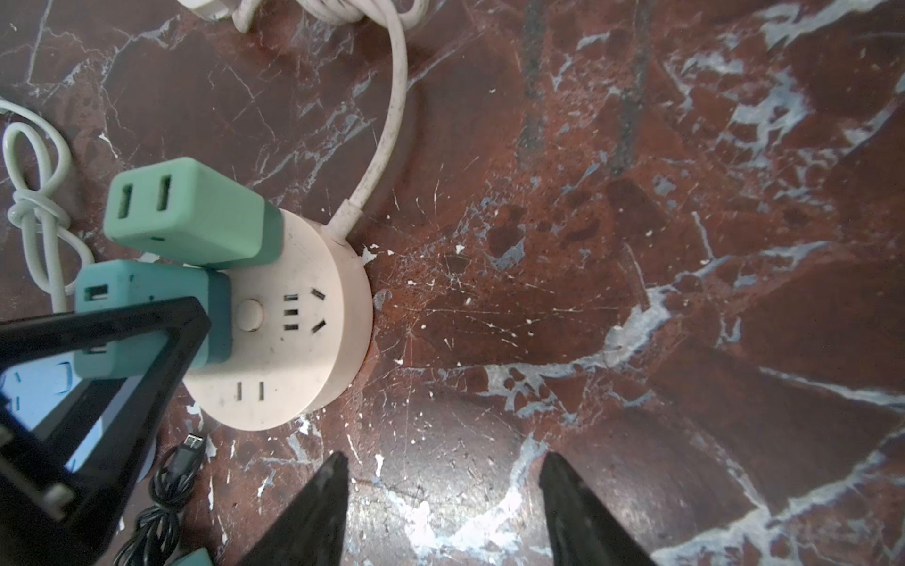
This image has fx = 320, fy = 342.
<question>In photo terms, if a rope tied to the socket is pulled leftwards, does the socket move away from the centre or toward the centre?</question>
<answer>away from the centre</answer>
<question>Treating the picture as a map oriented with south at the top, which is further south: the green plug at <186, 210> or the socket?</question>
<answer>the green plug</answer>
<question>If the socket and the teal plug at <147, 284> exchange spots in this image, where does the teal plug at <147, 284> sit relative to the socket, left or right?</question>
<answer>right</answer>
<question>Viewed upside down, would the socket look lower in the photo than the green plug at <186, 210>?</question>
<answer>no</answer>
